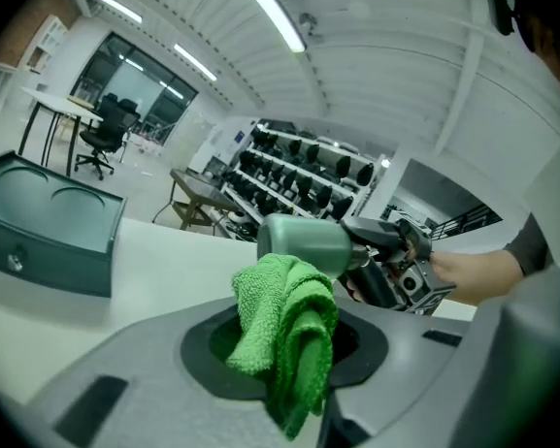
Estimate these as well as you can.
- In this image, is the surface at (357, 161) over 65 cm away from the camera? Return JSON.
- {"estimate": true}
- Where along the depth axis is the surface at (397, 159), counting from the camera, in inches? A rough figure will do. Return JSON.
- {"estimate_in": 63}
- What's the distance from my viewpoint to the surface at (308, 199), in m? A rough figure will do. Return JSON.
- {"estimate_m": 1.75}
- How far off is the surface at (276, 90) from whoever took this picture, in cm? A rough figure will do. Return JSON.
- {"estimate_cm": 239}
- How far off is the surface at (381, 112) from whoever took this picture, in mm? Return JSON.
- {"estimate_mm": 1561}
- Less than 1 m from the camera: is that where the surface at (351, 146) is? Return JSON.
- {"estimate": false}
